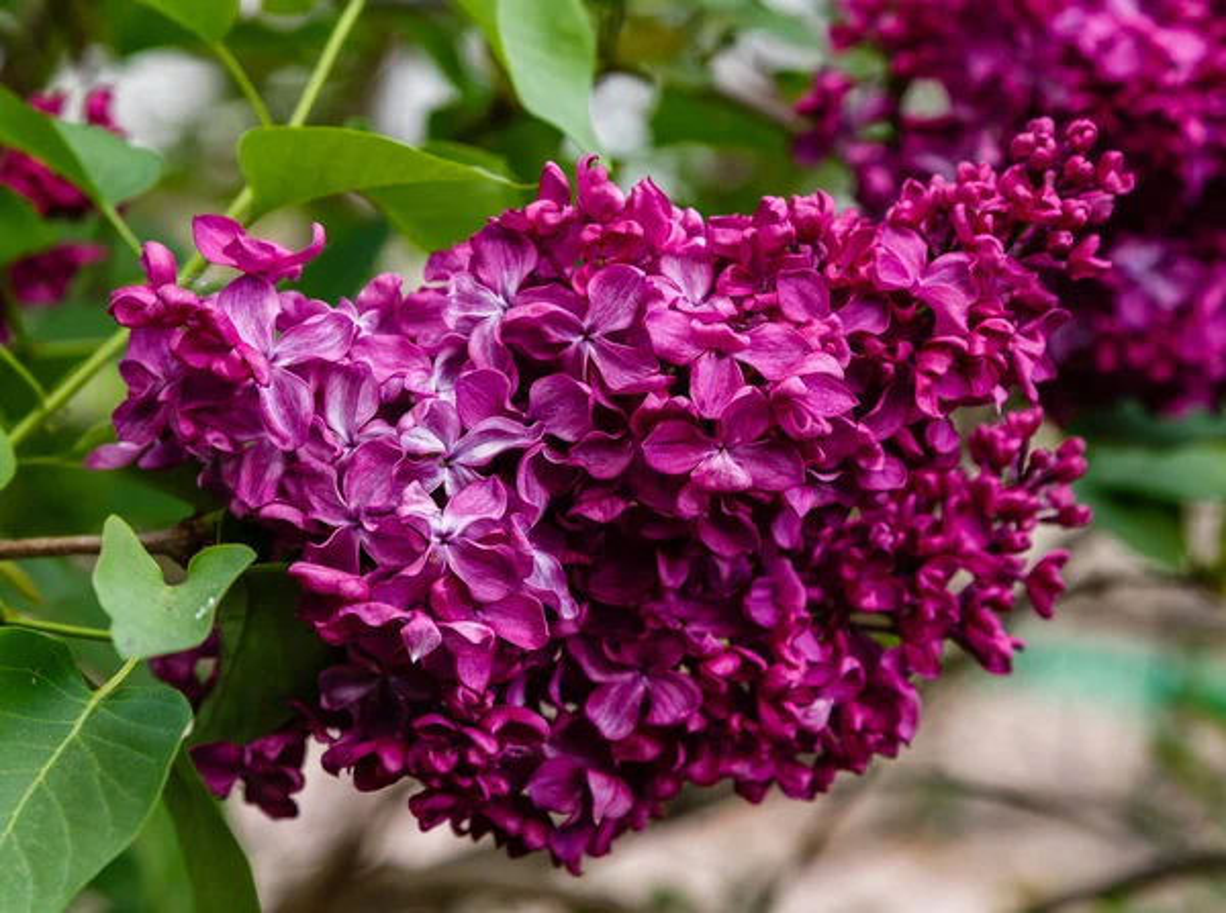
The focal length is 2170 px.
Q1. How long is the magenta petal near column 287, row 409 in actual size?
A1. 0.4 inches

Q2. I'd like to know the width of the magenta petal near column 287, row 409.
A2. 0.3 inches

Q3. Seen from the camera, which is farther off, the green stem near column 242, row 82 or the magenta petal near column 287, row 409?
A3. The green stem

